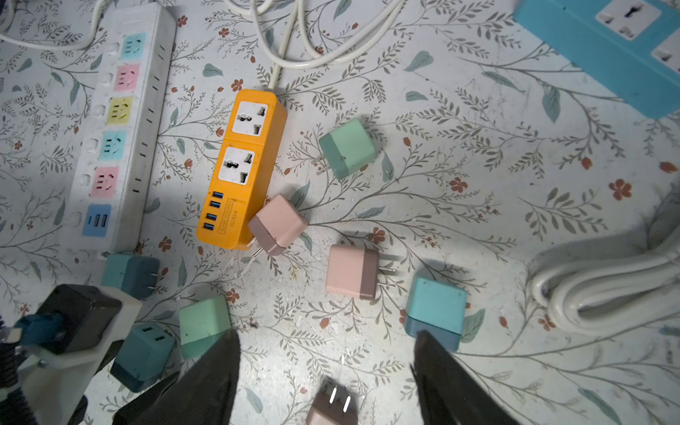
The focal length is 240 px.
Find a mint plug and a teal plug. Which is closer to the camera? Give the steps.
Mint plug: pixel (347, 146), depth ≈ 23.2 cm
Teal plug: pixel (436, 309), depth ≈ 19.4 cm
Comparison: 19.4 < 23.2
Closer to the camera: teal plug
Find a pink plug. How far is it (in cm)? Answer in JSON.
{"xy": [351, 271], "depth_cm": 21.1}
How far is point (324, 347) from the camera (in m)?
0.230
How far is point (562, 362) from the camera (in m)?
0.194
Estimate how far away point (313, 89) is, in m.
0.281
